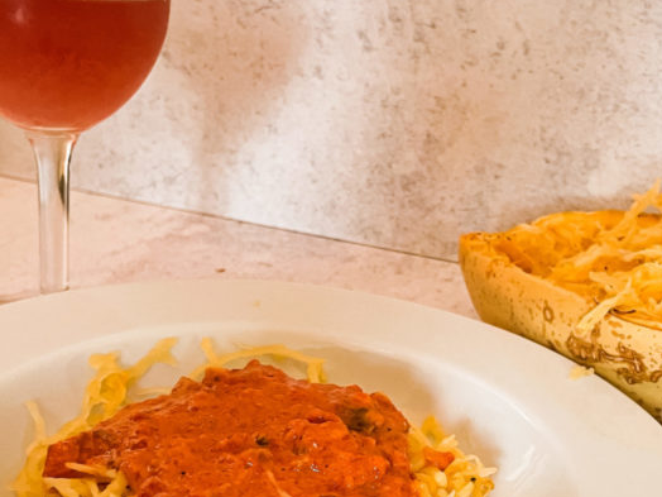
1. How far into the scene is the glass stem at 53,205, counting from the camera?
~22.3 in
2. Please tell me how long the glass stem at 53,205 is.
~2.4 in
3. How wide is the glass stem at 53,205 where the fingers would close on it?
~0.4 in
